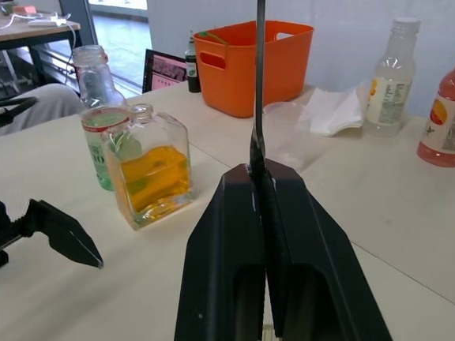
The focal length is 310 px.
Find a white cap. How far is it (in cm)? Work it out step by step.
Location: (404, 24)
Edges: (393, 23), (419, 25)
Size in pixels = √((419 − 393)² + (25 − 23)²) = 26 px
True size ≈ 3.9 cm
Distance = focal length × true size / size in pixels = 310 × 3.9 / 26 = 46.5 cm
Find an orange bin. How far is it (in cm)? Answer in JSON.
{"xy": [227, 60], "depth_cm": 55.5}
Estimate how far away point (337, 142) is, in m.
0.545
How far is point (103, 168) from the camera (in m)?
0.422
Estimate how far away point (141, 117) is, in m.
0.350
